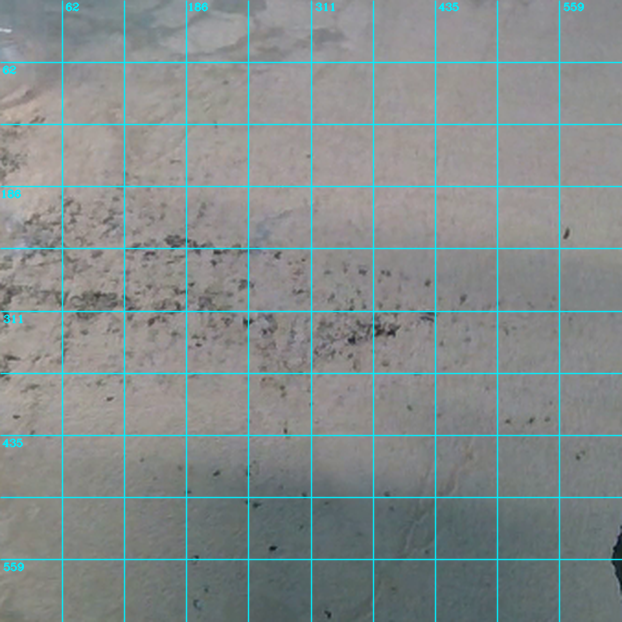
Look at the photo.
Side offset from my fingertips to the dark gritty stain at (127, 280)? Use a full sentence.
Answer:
The left-right offset of the dark gritty stain at (127, 280) with respect to the end effector is 4.2 centimeters to the left.
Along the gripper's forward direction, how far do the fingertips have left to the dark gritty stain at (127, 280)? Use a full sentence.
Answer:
Projected onto the approach axis, the distance from the fingertips to the dark gritty stain at (127, 280) comes to 12.7 centimeters.
